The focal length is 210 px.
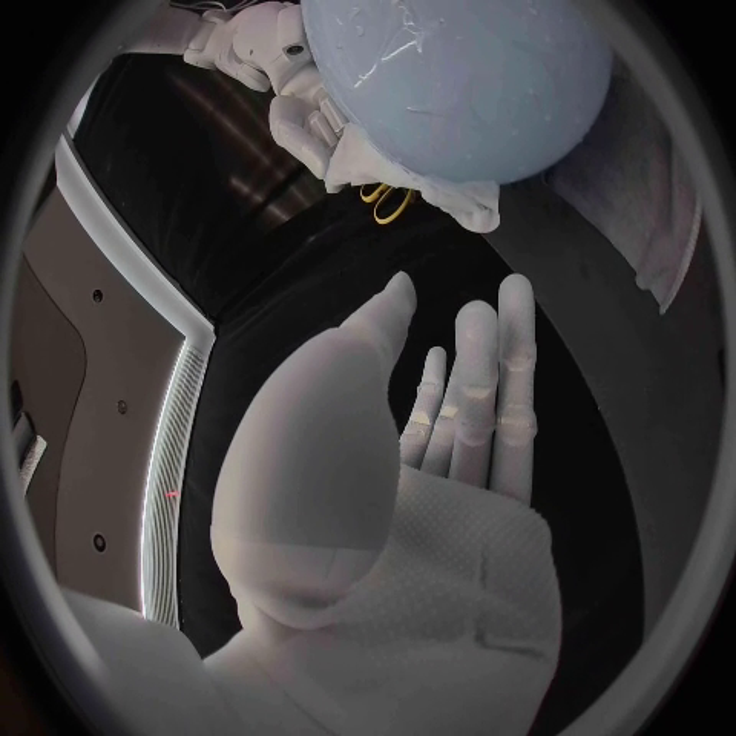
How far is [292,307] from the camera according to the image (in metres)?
1.00

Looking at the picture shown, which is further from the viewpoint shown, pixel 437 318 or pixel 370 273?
pixel 370 273

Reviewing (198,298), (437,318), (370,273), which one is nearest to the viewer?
(437,318)

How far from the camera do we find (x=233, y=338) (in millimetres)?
1222

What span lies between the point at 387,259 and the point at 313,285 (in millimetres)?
387

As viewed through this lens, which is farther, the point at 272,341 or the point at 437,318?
the point at 272,341

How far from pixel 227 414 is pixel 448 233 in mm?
1251

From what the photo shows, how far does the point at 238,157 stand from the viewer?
2.250ft

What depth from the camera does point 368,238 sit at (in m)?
0.92

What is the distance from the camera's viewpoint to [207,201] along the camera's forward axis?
0.78 m

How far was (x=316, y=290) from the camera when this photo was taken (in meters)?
0.95

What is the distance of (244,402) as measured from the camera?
0.91 metres

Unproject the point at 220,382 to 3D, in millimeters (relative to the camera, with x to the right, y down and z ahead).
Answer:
(-939, 70, 1109)

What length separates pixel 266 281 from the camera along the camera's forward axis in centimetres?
120.4

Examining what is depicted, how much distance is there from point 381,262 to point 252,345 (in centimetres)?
78.4

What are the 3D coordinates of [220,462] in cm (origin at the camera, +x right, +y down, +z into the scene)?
(-75.3, 37.6, 85.0)

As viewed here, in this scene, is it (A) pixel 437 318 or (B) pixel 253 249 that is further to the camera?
(B) pixel 253 249

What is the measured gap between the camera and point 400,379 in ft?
2.01

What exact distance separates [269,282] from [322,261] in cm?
42.9

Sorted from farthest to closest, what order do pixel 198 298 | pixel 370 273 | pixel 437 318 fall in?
pixel 198 298 > pixel 370 273 > pixel 437 318

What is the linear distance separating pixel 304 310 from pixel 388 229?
49.7 cm

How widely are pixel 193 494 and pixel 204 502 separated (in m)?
0.17

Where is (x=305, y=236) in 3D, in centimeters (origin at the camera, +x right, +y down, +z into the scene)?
(-37.3, -61.1, 108.9)
